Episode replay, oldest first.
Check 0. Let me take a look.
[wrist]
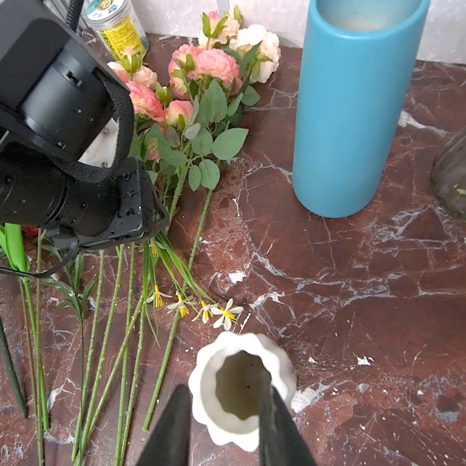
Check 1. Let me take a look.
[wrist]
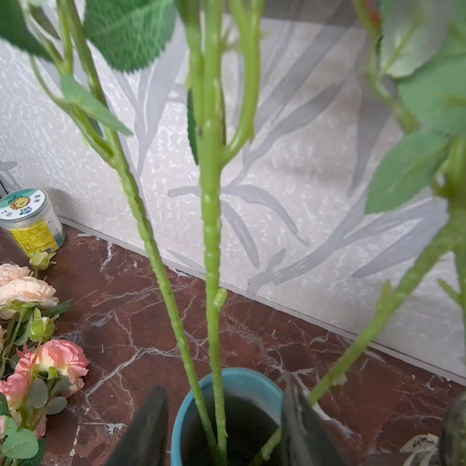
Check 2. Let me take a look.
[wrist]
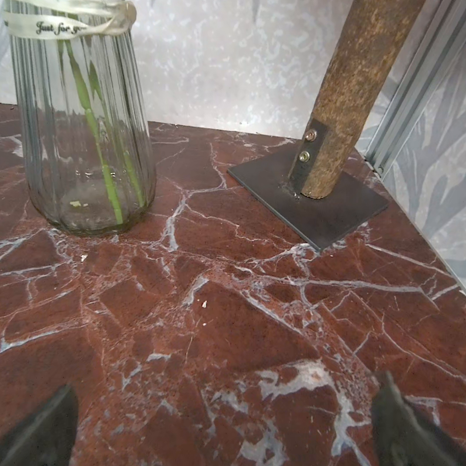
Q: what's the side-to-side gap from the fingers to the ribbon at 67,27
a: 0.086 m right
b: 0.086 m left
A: b: 0.086 m left
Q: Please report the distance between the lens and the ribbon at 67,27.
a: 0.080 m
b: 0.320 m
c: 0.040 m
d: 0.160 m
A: d: 0.160 m
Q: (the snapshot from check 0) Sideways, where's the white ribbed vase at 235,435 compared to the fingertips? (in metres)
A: 0.006 m right.
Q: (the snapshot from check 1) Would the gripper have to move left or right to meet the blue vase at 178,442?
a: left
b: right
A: a: left
